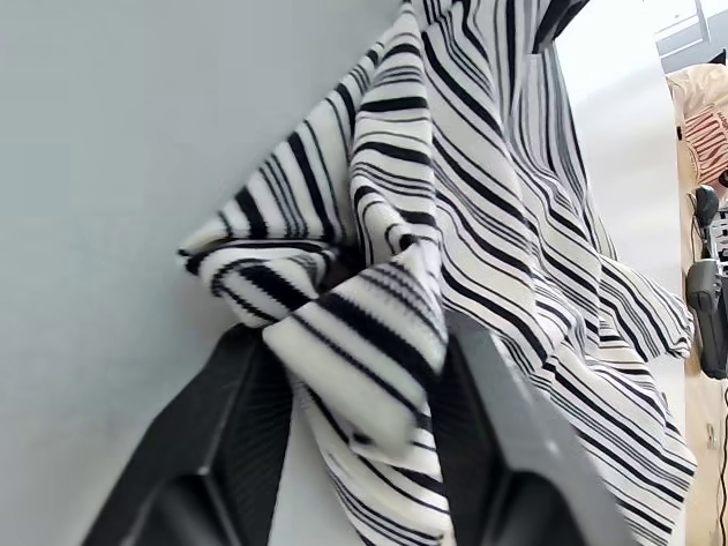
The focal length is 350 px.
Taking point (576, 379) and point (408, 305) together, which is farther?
point (576, 379)

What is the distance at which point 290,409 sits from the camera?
0.076 metres

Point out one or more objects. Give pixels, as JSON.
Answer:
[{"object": "T-shirt", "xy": [458, 226]}]

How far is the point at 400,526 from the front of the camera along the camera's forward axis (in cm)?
9.1

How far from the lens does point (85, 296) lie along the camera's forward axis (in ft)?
0.246

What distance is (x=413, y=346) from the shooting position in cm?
6.2

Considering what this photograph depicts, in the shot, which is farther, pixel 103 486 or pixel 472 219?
pixel 472 219

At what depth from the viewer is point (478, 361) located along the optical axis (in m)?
0.061

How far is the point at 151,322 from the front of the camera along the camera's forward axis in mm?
79

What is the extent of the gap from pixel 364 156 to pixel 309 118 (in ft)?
0.069

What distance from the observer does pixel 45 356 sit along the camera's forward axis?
70 mm

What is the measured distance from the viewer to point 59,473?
2.72 inches

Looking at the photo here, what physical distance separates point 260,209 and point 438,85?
0.318 feet

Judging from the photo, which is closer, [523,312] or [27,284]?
[27,284]

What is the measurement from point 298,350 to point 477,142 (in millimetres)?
114

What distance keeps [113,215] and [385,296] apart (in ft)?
0.212

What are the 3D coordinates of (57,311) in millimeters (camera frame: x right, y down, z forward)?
(-64, 8, 72)

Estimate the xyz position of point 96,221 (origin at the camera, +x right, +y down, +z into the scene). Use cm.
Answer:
(-5.9, -1.1, 7.8)
